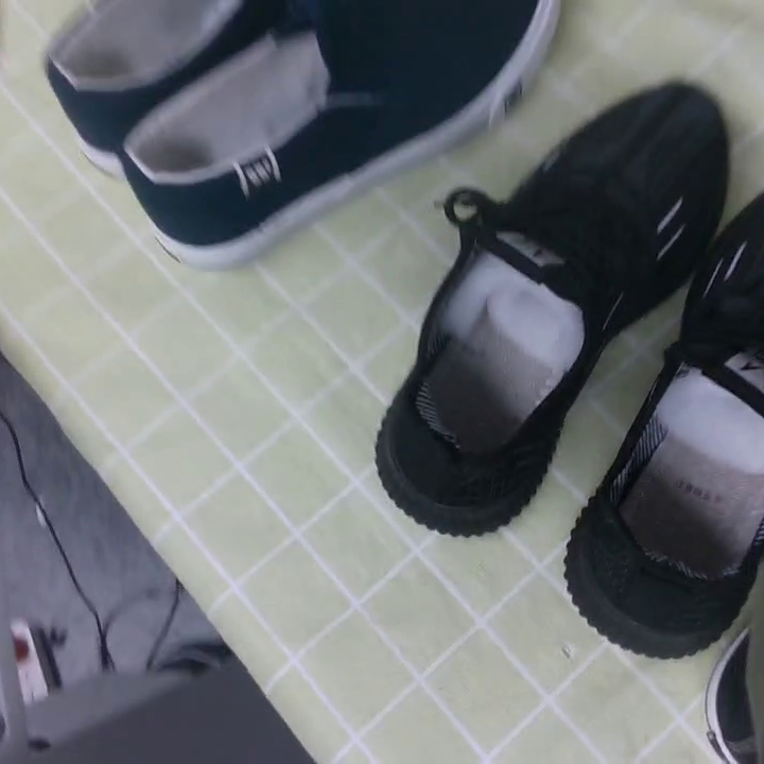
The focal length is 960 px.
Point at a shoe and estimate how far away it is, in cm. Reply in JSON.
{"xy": [578, 253], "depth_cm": 42.9}
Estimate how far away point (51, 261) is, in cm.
54.6
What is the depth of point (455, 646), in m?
0.47
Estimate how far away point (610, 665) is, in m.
0.46
